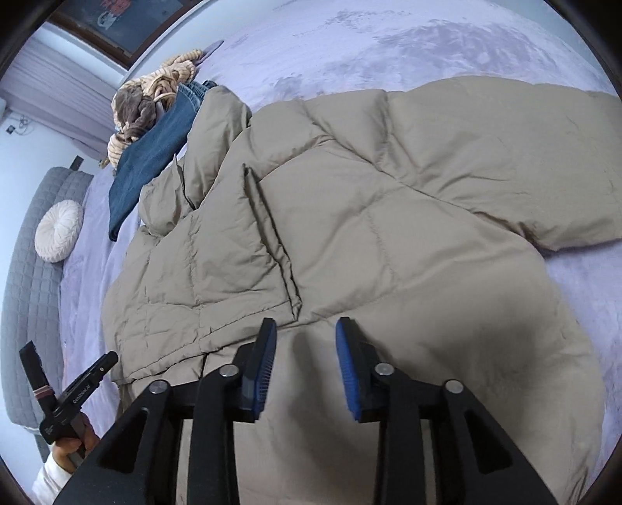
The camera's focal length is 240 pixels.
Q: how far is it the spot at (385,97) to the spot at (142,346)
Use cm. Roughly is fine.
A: 37
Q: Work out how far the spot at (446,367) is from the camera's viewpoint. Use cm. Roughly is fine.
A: 10
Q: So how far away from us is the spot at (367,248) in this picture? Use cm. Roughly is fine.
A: 14
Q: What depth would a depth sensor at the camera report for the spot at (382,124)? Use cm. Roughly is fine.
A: 16
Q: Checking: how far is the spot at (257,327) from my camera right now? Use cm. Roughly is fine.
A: 17
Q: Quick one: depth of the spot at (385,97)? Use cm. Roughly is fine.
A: 17
